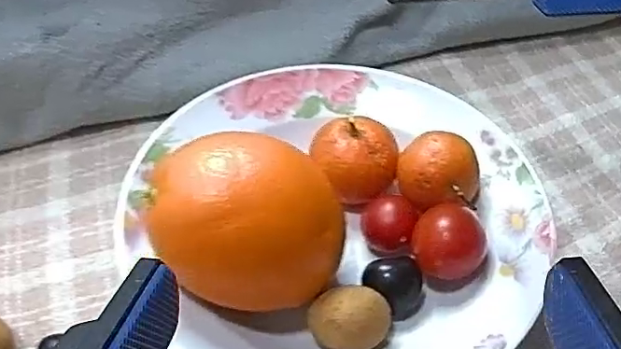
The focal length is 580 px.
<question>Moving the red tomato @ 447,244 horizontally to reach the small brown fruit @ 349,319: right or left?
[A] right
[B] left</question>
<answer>B</answer>
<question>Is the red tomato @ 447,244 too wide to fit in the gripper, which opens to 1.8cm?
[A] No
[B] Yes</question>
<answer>B</answer>
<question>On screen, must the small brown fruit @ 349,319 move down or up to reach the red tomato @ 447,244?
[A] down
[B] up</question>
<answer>B</answer>
